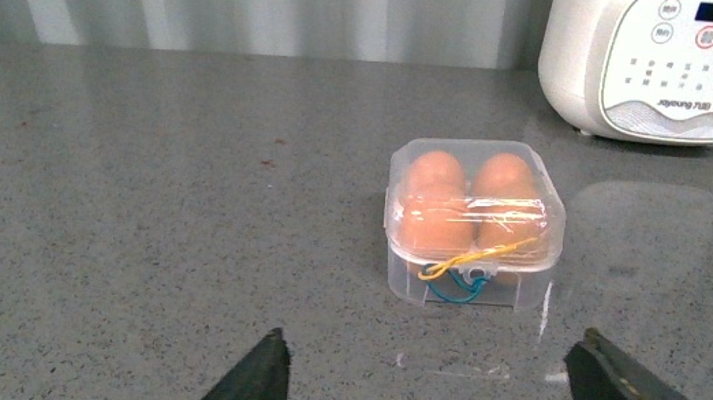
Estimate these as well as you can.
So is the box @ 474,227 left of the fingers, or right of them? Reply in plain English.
To line up with the box @ 474,227, the gripper must shift right.
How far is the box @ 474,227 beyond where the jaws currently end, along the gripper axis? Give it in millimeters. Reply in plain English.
The approach depth from the fingertips to the box @ 474,227 is about 181 millimetres.
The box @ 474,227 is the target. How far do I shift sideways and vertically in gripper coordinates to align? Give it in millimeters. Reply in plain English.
The in-plane displacement from the gripper axis to the box @ 474,227 amounts to 44 millimetres right and 76 millimetres down.
